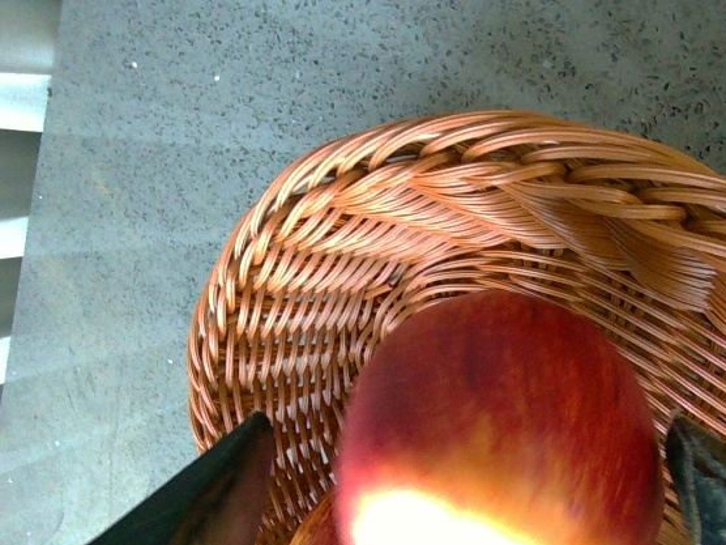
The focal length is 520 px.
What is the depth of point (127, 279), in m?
0.345
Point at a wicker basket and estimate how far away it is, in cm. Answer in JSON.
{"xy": [436, 234], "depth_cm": 18.2}
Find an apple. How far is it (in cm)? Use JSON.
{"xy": [500, 495], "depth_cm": 8.5}
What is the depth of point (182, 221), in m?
0.303
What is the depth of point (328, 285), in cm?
19.9
